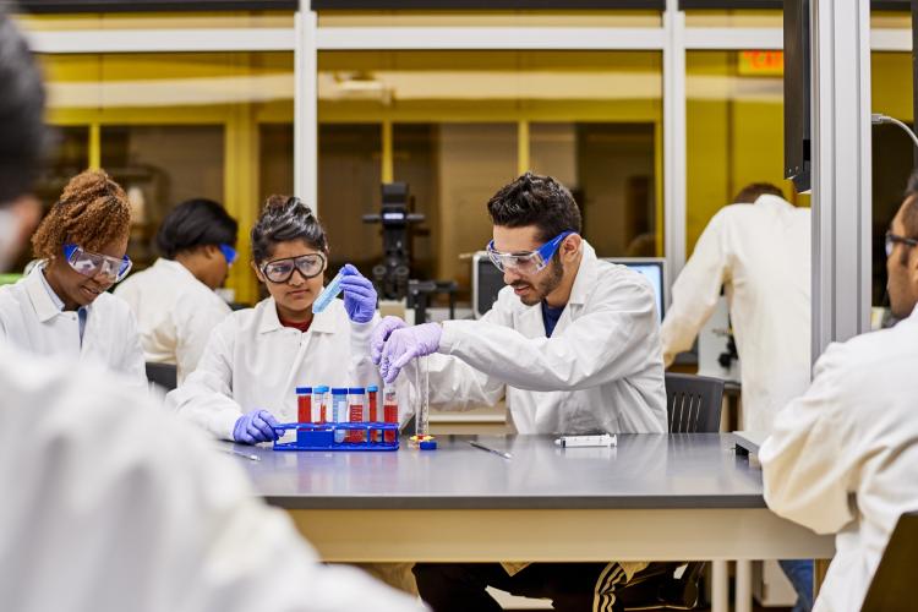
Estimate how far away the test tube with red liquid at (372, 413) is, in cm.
249.8
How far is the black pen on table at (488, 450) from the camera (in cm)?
236.3
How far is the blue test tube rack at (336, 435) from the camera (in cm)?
243.6
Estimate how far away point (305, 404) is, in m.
2.459
